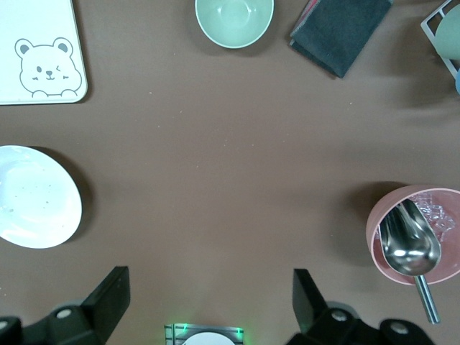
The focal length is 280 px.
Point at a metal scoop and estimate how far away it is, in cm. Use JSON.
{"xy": [411, 246], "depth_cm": 52.4}
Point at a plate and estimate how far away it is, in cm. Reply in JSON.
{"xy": [40, 200], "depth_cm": 58.3}
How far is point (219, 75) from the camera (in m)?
0.504
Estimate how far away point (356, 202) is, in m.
0.574
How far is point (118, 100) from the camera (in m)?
0.523
